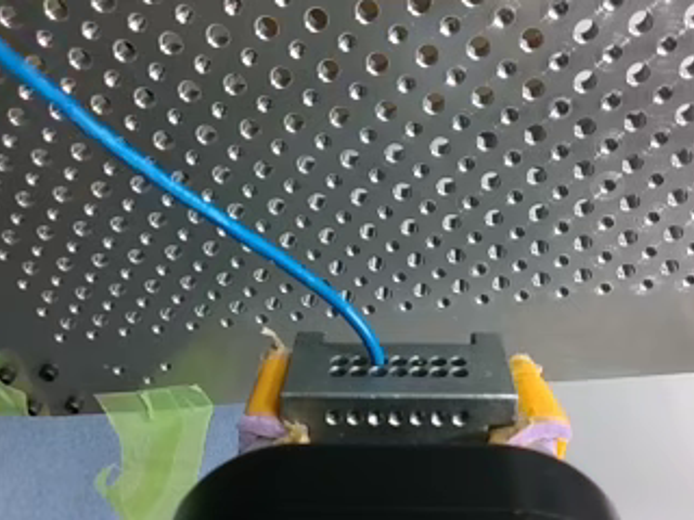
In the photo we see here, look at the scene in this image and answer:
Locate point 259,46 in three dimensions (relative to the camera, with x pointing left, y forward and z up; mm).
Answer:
(34, 265, 84)

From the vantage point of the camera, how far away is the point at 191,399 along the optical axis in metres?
0.409

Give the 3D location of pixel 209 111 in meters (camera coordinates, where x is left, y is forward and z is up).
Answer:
(0.058, 0.285, 0.063)

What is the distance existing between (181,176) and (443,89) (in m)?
0.128

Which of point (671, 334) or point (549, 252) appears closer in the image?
point (549, 252)

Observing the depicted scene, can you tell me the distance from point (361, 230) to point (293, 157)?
0.160ft

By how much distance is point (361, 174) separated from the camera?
295 mm

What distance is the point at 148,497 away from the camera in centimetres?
40.7

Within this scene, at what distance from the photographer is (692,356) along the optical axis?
33.9cm

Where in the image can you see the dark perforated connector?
[395,375]

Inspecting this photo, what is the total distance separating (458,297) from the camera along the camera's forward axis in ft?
1.094

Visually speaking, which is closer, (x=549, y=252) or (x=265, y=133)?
(x=265, y=133)

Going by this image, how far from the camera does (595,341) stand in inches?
13.42

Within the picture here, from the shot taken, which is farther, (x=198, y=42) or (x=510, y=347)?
(x=510, y=347)

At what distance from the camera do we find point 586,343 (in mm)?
342

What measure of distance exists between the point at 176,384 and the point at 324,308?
0.382 ft

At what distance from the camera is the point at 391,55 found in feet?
0.852

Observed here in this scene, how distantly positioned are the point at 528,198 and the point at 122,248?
0.660 ft
